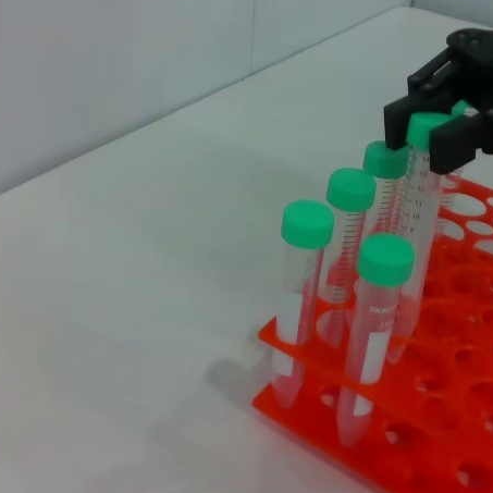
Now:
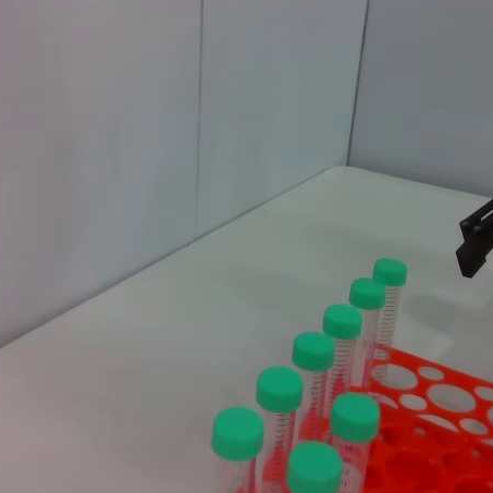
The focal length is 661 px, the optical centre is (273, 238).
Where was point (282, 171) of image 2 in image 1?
[343, 7]
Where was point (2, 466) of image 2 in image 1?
[65, 267]
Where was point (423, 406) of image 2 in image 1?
[491, 232]
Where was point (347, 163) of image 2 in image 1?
[411, 4]
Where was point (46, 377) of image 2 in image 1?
[104, 192]
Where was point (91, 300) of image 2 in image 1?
[146, 126]
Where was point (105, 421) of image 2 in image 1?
[163, 235]
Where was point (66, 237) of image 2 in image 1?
[121, 55]
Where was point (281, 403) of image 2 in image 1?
[352, 201]
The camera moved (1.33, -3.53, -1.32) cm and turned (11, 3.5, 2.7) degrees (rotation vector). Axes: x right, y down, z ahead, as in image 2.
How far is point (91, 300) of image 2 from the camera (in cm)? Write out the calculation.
Match in image 1: (146, 126)
Lens distortion: small
Without the rotation = (146, 126) rotated by (-11, -3.5, -2.7) degrees = (103, 260)
Parallax in y = 260 − 300 = -40 px
Pixels from centre = 260 − 238 = 22 px
Depth = (focal length × move down − pixels from centre × move ahead) / parallax = (661 × (-3.53) − 22 × (-1.32)) / (-40) = (-2333.33 − (-29.04)) / (-40) = -2304.29 / (-40) = 57.6 cm
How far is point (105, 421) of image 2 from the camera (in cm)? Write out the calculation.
Match in image 1: (163, 235)
Lens distortion: small
Without the rotation = (163, 235) rotated by (-11, -3.5, -2.7) degrees = (121, 371)
Parallax in y = 371 − 421 = -50 px
Pixels from centre = 371 − 238 = 133 px
Depth = (focal length × move down − pixels from centre × move ahead) / parallax = (661 × (-3.53) − 133 × (-1.32)) / (-50) = (-2333.33 − (-175.56)) / (-50) = -2157.77 / (-50) = 43.2 cm
